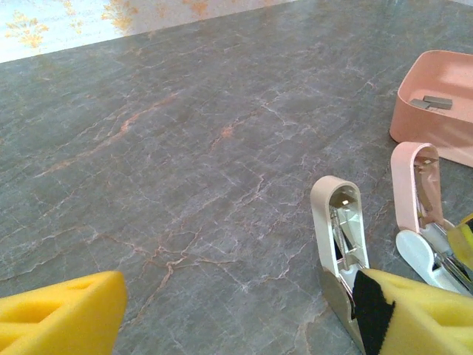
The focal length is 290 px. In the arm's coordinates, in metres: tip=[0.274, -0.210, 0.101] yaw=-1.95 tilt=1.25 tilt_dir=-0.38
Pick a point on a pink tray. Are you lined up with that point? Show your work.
Pink tray: at (440, 73)
Spot straight below the gripper: below the picture
Gap right in the picture ≈ 0.226 m
Gap up in the picture ≈ 0.267 m
Picture right, in the arm's axes = (cos(yaw), sin(yaw)) = (cos(-1.95), sin(-1.95)) = (-0.370, -0.929)
Picture up, in the arm's axes = (-sin(yaw), cos(yaw)) = (0.929, -0.370)
Move = gap right × picture right + gap up × picture up = 0.226 × (-0.370, -0.929) + 0.267 × (0.929, -0.370) = (0.164, -0.309) m
New position = tip + move = (0.274, -0.210) + (0.164, -0.309) = (0.438, -0.519) m
Distance to move = √(0.164² + (-0.309)²) = 0.350 m
Lined up (within 0.02 m)? 0.350 ≥ 0.02, so no
